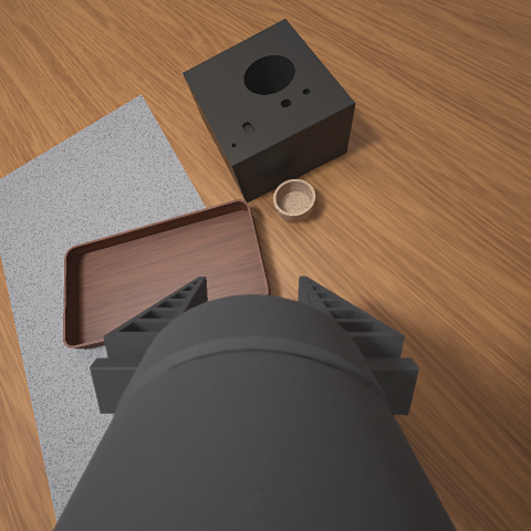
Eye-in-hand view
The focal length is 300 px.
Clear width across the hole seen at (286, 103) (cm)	1 centimetre
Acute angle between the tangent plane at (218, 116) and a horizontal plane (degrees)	0°
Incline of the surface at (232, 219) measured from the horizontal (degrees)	1°
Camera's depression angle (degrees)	70°
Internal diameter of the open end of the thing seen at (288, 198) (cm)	3 centimetres
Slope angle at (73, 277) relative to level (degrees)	88°
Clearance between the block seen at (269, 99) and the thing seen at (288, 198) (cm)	1 centimetre
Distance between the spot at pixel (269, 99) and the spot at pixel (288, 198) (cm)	9 centimetres
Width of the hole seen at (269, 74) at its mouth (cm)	5 centimetres
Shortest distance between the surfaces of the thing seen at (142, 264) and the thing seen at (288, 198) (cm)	2 centimetres
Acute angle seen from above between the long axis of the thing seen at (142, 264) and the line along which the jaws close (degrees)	11°
